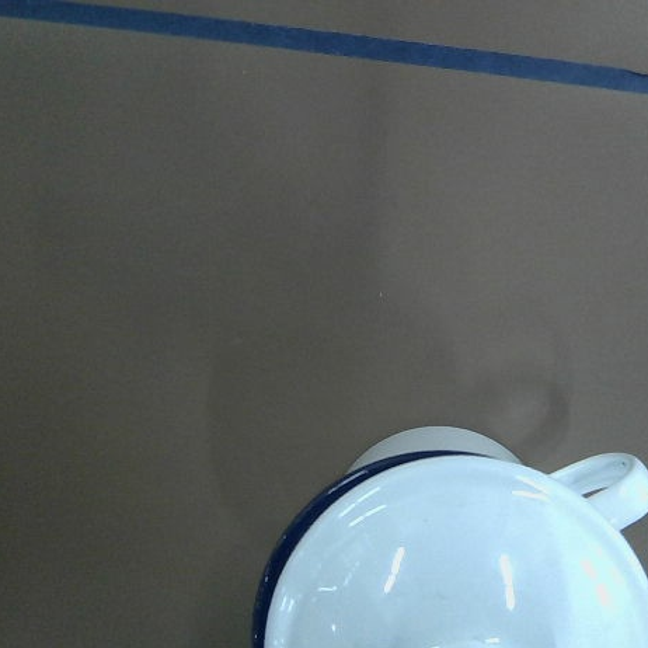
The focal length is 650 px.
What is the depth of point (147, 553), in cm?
29.4
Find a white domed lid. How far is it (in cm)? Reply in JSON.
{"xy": [448, 557], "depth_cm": 16.2}
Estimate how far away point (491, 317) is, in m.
0.289
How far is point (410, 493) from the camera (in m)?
0.165
